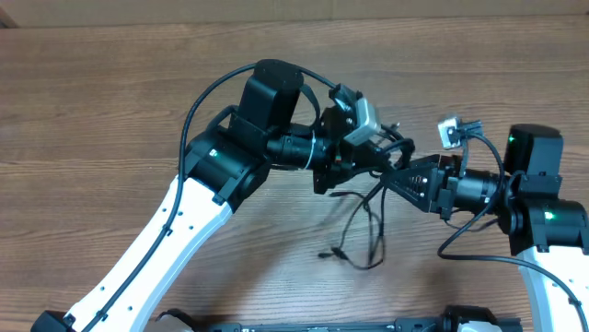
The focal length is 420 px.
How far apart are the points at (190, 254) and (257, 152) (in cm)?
13.3
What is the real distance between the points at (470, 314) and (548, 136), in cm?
33.4
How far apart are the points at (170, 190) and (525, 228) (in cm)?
39.7
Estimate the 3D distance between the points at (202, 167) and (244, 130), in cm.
6.6
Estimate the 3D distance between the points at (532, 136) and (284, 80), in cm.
31.0
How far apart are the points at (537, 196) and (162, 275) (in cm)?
45.0
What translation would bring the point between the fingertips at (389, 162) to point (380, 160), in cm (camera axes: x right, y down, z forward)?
-1.6, -0.2, -1.8
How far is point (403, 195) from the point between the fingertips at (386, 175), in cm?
4.1
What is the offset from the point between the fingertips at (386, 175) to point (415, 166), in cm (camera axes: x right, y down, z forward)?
4.2, -1.4, -0.6
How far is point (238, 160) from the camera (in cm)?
44.6
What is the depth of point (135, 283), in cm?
40.0
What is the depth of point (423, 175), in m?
0.574
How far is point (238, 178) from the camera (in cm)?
43.7
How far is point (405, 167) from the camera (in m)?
0.629
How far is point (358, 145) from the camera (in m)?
0.527
